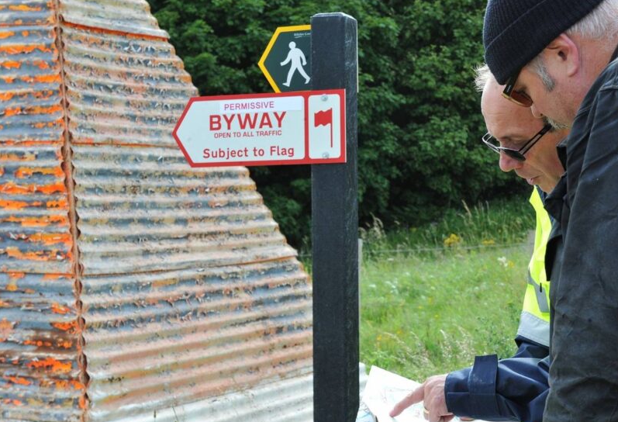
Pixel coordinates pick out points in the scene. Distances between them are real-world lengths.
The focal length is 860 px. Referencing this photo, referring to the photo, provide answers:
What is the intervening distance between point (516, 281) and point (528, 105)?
21.1 feet

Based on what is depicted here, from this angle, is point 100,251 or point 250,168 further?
point 250,168

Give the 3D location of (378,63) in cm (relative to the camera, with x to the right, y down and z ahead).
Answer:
(152, -322, 1864)

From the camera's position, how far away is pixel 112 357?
387 centimetres

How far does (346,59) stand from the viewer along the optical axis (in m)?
2.57

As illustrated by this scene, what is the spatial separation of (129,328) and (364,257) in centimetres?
765

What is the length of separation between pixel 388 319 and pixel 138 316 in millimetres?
3708

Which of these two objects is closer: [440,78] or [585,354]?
[585,354]

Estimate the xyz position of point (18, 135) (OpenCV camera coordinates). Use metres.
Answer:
(-1.34, -0.35, 4.02)

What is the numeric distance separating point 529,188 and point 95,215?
63.6 ft

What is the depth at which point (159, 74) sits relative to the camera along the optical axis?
457 centimetres

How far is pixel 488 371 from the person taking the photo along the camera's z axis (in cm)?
230

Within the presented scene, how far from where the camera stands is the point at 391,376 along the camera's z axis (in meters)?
2.67

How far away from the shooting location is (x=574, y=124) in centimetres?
161

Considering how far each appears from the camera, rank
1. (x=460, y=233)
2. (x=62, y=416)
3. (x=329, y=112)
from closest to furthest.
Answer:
(x=329, y=112) < (x=62, y=416) < (x=460, y=233)

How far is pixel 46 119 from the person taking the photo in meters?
4.00

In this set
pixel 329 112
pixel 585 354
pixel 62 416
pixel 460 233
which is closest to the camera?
pixel 585 354

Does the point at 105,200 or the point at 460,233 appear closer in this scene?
the point at 105,200

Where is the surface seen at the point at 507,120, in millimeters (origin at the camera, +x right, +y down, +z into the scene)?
(593, -270, 2539)

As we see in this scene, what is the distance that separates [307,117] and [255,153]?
7.7 inches

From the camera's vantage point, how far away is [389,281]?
29.4 ft

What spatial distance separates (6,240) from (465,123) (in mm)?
16187

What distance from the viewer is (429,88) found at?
19159 mm
